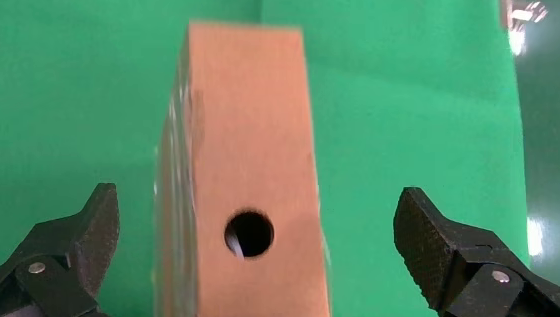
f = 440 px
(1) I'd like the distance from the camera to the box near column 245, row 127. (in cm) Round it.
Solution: 18 centimetres
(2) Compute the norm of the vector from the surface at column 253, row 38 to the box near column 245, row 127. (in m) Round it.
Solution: 0.04 metres
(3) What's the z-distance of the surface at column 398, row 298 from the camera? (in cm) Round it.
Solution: 45 centimetres
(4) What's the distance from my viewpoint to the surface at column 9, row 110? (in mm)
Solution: 384 millimetres
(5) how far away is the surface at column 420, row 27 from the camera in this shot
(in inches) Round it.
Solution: 21 inches
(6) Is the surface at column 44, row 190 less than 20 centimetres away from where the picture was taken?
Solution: no
